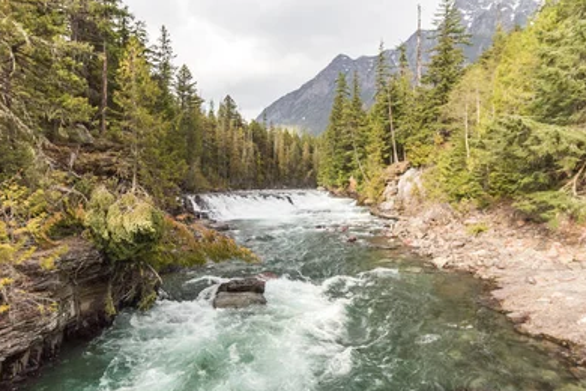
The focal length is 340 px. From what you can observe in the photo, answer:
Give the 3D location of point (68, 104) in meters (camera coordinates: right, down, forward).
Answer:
(-10.20, -4.06, 15.37)

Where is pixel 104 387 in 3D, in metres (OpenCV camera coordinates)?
(-4.54, 4.62, 7.76)

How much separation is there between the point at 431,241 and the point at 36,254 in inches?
787

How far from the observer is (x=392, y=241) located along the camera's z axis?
2334 cm

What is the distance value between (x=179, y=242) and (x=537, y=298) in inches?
605

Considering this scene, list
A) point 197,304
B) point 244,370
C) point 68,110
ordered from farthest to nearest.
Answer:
1. point 68,110
2. point 197,304
3. point 244,370

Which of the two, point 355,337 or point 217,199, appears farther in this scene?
point 217,199

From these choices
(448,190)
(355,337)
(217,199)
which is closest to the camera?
(355,337)

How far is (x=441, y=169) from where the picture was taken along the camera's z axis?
95.5 ft

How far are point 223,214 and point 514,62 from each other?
2851 cm

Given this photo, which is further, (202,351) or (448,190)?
(448,190)

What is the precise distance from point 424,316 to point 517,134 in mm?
10256

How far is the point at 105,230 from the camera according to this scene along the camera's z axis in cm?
937

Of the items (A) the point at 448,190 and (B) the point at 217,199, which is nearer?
(A) the point at 448,190

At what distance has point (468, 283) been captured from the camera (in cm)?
1438

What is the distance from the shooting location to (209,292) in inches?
539

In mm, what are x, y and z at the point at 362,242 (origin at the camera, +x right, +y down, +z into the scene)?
(4801, 3363, 23483)

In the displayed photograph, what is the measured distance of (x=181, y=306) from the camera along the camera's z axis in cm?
1247

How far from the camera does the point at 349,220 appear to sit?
34044mm

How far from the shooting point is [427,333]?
10548mm

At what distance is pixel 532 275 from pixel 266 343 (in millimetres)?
10819

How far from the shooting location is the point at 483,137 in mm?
20612

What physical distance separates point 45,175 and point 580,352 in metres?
15.6
